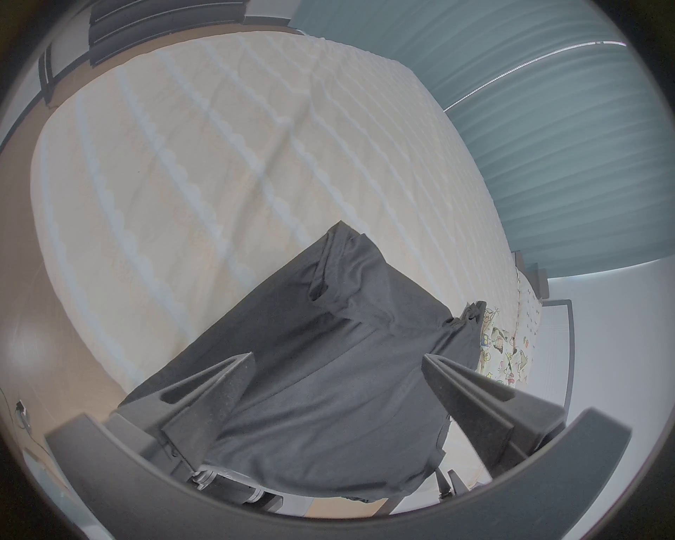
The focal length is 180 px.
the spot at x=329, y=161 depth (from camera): 0.23 metres
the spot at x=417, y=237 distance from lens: 0.32 metres
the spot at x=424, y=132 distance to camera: 0.45 metres
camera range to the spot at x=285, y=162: 0.20 metres
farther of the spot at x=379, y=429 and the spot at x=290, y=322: the spot at x=379, y=429
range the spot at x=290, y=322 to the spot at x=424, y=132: 0.64 metres
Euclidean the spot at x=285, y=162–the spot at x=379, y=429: 0.39 metres
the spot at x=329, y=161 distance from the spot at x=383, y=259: 0.16 metres
